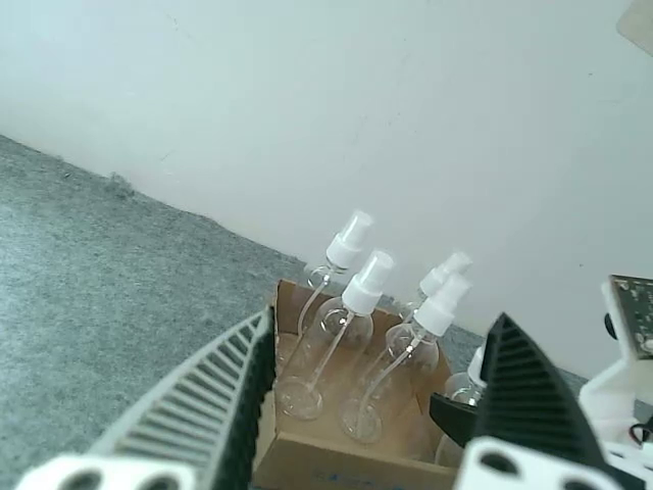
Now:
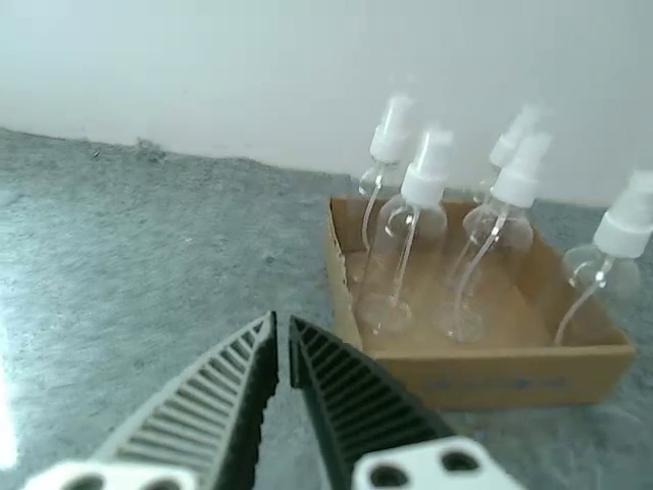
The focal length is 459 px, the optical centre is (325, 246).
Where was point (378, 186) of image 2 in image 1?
[324, 282]
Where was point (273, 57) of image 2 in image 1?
[260, 143]
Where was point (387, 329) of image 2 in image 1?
[297, 412]
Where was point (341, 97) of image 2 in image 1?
[309, 192]
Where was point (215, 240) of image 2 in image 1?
[162, 290]
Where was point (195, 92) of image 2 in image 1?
[181, 149]
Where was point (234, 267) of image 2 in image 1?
[173, 321]
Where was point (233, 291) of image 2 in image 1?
[166, 344]
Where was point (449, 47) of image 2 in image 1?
[408, 180]
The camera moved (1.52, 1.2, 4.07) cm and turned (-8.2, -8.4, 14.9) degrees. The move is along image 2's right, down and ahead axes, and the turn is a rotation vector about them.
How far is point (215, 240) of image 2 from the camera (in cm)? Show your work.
In image 1: (162, 290)
Lens distortion: small
Without the rotation = (162, 290) rotated by (8.2, 8.4, -14.9) degrees = (242, 254)
Parallax in x = 242 − 215 = 27 px
Pixels from centre = 242 − 325 = -83 px
Depth = (focal length × move right − pixels from centre × move ahead) / parallax = (459 × 1.52 − (-83) × 4.07) / 27 = (697.68 − (-337.81)) / 27 = 1035.49 / 27 = 38.4 cm
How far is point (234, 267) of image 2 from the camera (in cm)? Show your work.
In image 1: (173, 321)
Lens distortion: small
Without the rotation = (173, 321) rotated by (8.2, 8.4, -14.9) degrees = (261, 280)
Parallax in x = 261 − 234 = 27 px
Pixels from centre = 261 − 325 = -64 px
Depth = (focal length × move right − pixels from centre × move ahead) / parallax = (459 × 1.52 − (-64) × 4.07) / 27 = (697.68 − (-260.48)) / 27 = 958.16 / 27 = 35.5 cm
